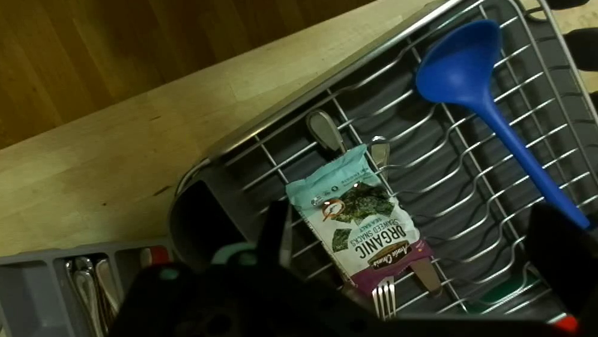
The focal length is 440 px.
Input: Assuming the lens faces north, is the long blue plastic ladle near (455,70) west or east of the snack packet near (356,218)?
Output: east
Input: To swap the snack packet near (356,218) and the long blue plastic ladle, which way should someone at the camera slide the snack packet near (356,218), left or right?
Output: right
